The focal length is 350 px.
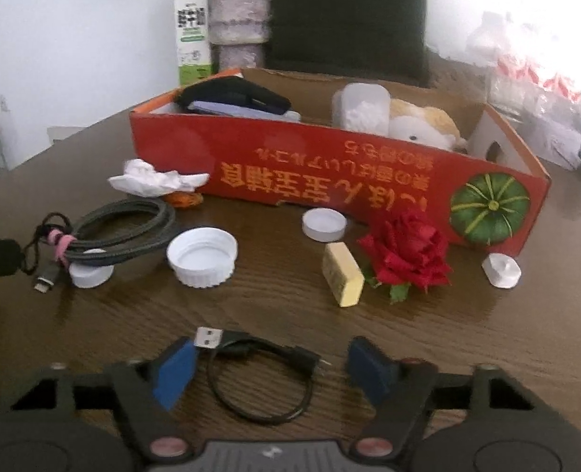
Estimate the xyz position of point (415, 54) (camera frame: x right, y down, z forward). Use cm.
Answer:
(19.8, -28.6, 47.4)

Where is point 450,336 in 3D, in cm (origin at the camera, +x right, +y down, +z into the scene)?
(9.0, 5.4, 17.6)

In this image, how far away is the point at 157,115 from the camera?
9.98 inches

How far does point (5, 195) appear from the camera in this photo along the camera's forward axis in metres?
0.310

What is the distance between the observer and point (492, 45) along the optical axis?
18.87 inches

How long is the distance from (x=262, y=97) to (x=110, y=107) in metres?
0.825

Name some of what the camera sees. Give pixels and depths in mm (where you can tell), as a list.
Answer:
- yellow block [342,275]: 184 mm
- red cardboard box [334,176]: 241 mm
- small black USB cable [258,378]

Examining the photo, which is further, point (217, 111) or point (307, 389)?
point (217, 111)

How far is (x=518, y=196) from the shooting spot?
0.202 metres

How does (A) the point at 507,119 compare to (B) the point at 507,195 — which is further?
(A) the point at 507,119

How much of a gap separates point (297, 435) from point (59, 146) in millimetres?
499

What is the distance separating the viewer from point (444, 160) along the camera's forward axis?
0.681ft

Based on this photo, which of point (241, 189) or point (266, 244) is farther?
point (241, 189)

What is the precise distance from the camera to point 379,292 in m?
0.203

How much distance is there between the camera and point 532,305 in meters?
0.195

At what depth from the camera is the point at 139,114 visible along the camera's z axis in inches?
10.19

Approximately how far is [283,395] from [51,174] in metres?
0.375

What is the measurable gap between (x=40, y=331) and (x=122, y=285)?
2.43 inches
